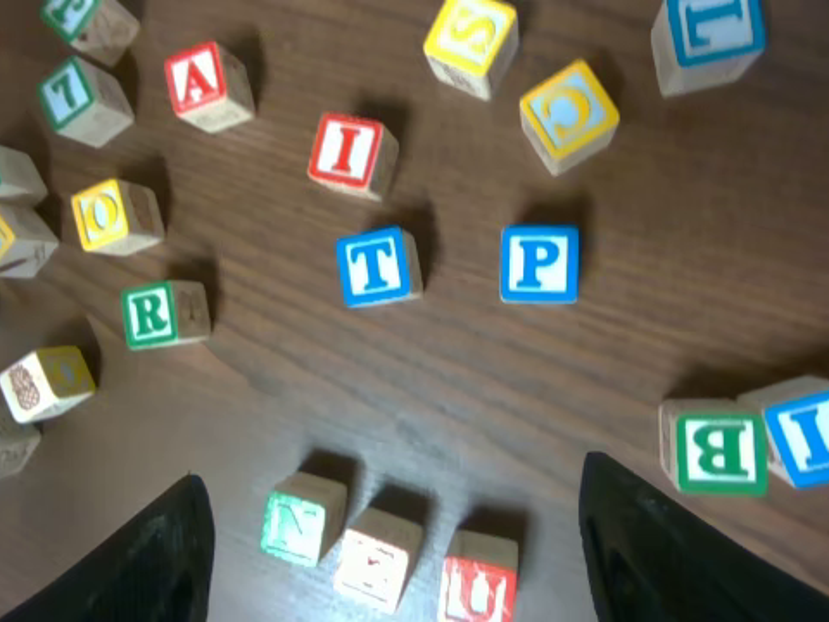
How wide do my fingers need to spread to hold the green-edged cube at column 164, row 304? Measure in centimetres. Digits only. 4.0
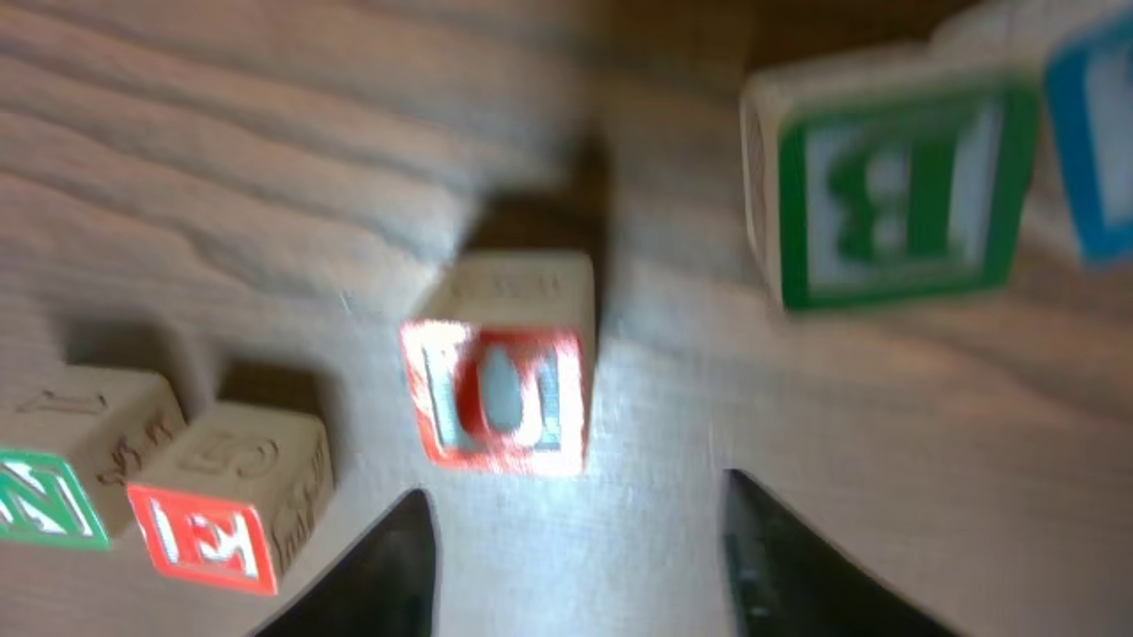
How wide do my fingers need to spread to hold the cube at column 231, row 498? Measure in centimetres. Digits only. 4.2
